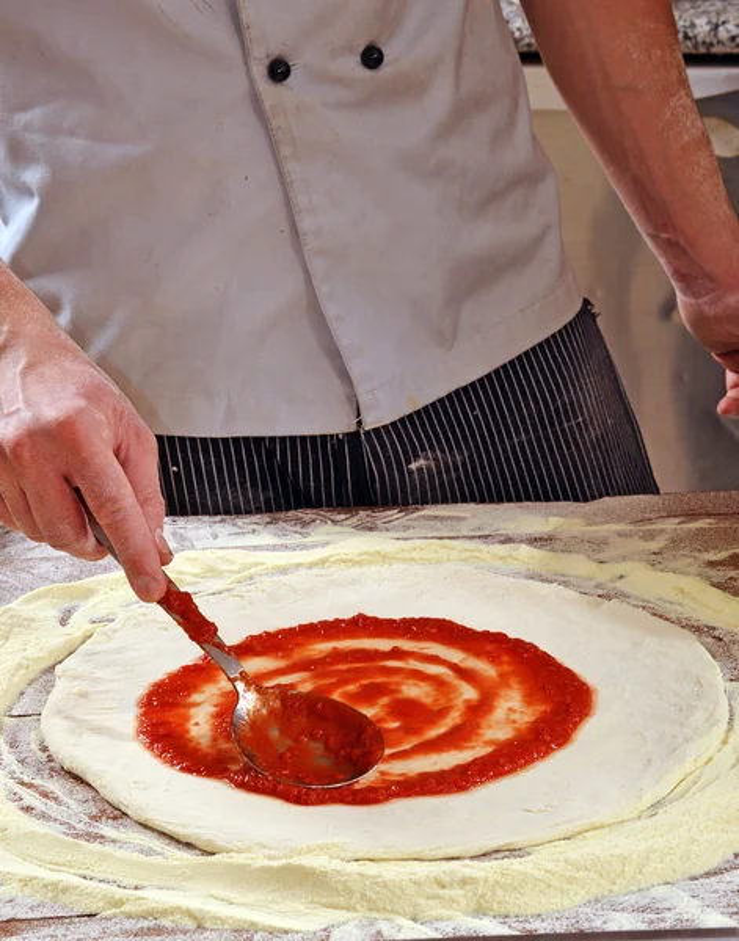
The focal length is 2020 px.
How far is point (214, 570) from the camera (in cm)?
136.7
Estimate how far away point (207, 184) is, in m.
1.367
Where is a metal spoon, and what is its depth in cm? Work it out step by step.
Position in the image: (276, 712)
Endpoints: (76, 493), (358, 778)
Span in pixels = √((358 − 76)² + (778 − 493)²) = 401 px
True span ≈ 22.0 cm
Depth = focal length × true span / span in pixels = 2020 × 22.0 / 401 = 110.8 cm
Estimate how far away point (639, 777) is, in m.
1.064
